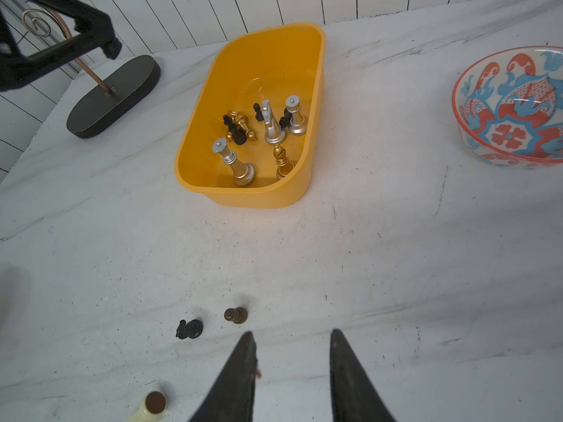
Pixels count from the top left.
the red-and-blue patterned bowl near (546, 105) L/R of the gripper: Right.
the bronze pawn near (235, 315) L/R of the gripper: Left.
vertical end effector jog to the red-and-blue patterned bowl near (546, 105) in wrist frame: Up 6.7 cm.
range to the bronze pawn near (235, 315): 23.5 cm.
the red-and-blue patterned bowl near (546, 105) along-axis distance ahead of gripper: 18.9 cm.
